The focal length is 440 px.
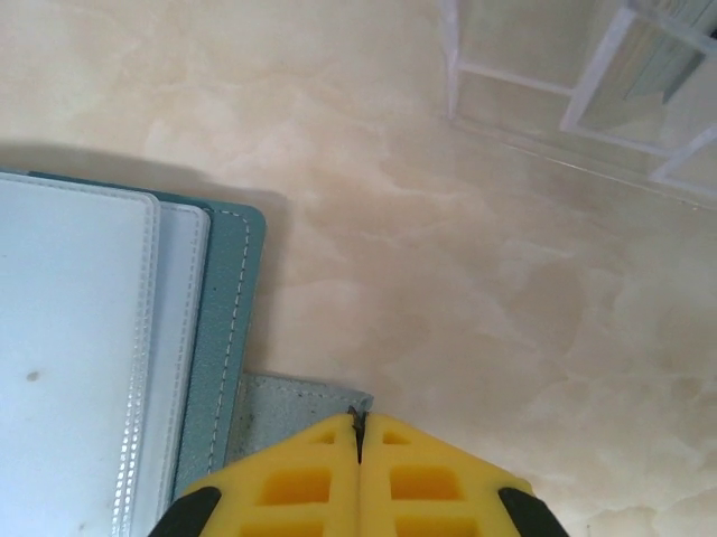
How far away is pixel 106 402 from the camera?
105mm

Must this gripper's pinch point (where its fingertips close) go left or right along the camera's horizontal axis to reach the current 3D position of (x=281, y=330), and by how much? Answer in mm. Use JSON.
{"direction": "left", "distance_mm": 21}

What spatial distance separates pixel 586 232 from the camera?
126 mm

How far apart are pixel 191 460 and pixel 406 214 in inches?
3.30

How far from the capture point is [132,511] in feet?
0.346

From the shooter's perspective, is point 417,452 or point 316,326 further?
point 316,326

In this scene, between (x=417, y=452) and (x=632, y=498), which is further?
(x=632, y=498)

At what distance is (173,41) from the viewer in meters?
0.114

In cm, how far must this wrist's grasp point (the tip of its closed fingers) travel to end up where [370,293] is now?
4.0

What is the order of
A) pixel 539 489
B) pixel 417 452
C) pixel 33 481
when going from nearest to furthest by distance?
pixel 417 452, pixel 33 481, pixel 539 489

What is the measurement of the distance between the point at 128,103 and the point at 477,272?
0.337 feet

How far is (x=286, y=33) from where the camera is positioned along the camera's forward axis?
117 millimetres

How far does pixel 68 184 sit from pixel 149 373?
0.050 meters

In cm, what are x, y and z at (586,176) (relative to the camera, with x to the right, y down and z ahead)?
(6.6, -2.8, 12.6)

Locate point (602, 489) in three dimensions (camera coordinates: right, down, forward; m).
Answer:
(0.070, 0.063, 0.126)

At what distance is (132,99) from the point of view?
0.113 metres

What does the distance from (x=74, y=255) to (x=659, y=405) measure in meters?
0.164

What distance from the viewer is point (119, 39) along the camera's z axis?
113 millimetres

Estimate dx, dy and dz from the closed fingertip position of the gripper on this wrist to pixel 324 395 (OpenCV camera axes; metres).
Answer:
(-0.010, -0.003, 0.023)

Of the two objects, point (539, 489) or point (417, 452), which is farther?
point (539, 489)

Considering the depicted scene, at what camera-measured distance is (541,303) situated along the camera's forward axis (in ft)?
0.408

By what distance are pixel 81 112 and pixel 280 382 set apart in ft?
0.283

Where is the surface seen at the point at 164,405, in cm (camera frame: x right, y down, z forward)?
(-4.7, 3.2, 10.6)

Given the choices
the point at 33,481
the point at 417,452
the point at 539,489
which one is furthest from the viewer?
the point at 539,489

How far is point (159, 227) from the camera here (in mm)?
104

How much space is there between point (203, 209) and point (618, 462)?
135 mm

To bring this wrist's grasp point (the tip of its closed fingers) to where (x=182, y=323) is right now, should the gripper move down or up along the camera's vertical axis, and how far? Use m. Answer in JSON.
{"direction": "up", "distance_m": 0.023}
